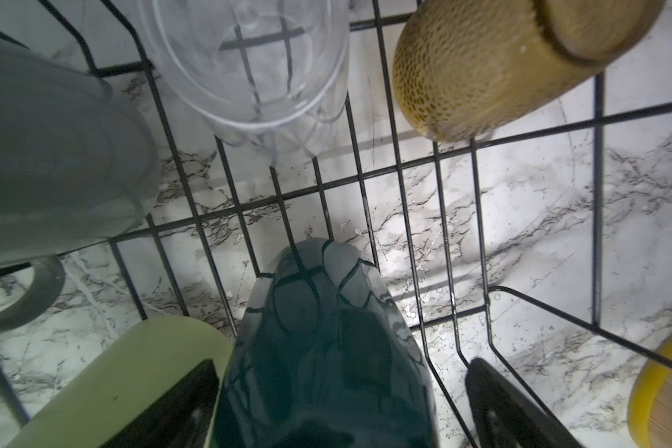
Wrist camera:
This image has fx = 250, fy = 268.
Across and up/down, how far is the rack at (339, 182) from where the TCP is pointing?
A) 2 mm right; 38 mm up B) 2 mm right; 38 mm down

A

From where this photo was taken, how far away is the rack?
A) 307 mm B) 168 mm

B

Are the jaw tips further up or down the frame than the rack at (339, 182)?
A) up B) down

B

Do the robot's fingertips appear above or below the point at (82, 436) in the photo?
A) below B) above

B

